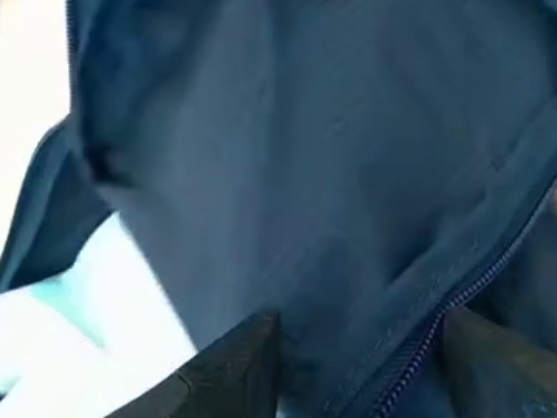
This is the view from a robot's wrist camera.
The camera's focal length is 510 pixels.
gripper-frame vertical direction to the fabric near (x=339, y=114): Up.
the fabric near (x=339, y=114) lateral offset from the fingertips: 0.4 cm left.
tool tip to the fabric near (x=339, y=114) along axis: 9.2 cm.
